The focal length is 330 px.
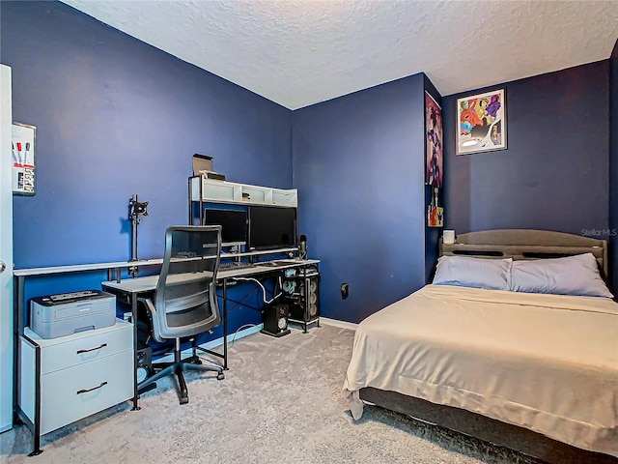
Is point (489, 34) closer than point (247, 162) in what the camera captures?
Yes

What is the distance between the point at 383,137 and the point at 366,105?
451mm

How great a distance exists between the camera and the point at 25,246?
2062 mm

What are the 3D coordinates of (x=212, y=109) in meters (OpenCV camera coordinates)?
(-0.97, -1.23, 3.30)

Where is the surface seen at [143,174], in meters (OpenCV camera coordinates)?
(-1.37, -0.48, 2.71)

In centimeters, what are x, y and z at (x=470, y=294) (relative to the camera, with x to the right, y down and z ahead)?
(135, 52, 273)

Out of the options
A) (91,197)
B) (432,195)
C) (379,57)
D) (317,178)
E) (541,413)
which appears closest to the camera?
(541,413)

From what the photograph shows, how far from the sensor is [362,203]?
3.74 m

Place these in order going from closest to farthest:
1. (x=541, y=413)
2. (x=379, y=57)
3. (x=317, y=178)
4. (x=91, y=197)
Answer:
(x=541, y=413) < (x=91, y=197) < (x=379, y=57) < (x=317, y=178)

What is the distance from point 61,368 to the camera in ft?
5.85

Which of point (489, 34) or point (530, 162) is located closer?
point (489, 34)

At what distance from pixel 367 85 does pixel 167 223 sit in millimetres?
2540

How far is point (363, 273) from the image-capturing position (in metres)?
3.73

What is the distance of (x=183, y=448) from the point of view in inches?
67.5

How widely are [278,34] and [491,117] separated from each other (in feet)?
8.00

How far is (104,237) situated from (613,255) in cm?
419

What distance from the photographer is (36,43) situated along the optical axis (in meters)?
2.14

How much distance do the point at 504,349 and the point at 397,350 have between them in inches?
20.6

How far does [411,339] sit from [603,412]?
81 cm

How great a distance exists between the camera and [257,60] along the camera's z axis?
3006 mm

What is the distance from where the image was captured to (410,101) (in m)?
3.37

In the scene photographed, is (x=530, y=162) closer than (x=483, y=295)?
No

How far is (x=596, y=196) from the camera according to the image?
3.07 meters
